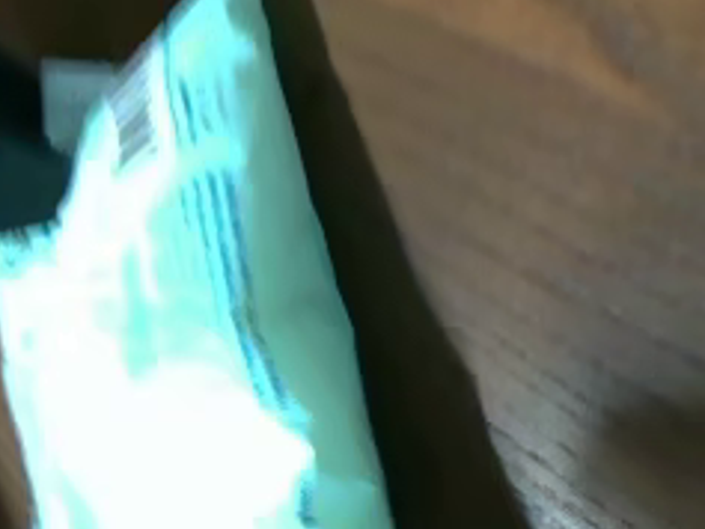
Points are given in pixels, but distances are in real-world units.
the spot at pixel column 403, row 167 → the spot at pixel column 646, row 170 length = 40 mm.
sensor-to-spot at pixel column 227, row 417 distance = 134 mm.
the spot at pixel column 325, row 138 distance to camera = 158 mm.
3D distance between the spot at pixel column 343, row 13 and the spot at pixel column 325, row 138 = 21 mm.
